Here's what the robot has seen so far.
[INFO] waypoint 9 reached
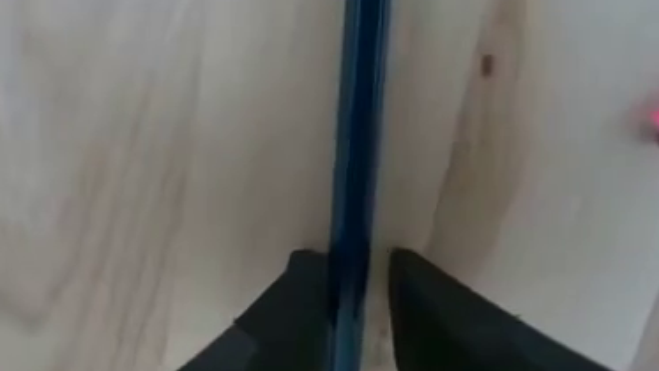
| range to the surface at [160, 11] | 8 cm. |
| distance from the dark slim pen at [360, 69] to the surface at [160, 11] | 3 cm. |
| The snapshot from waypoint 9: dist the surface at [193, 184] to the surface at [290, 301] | 3 cm. |
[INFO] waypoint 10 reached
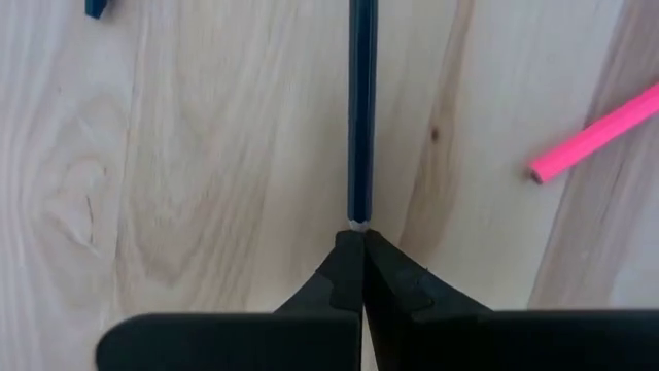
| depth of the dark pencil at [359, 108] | 9 cm. |
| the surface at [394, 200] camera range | 10 cm. |
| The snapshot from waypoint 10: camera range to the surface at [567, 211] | 9 cm. |
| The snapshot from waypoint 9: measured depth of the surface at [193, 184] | 9 cm. |
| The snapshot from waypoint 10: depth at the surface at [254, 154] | 10 cm. |
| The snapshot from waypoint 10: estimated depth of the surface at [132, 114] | 10 cm. |
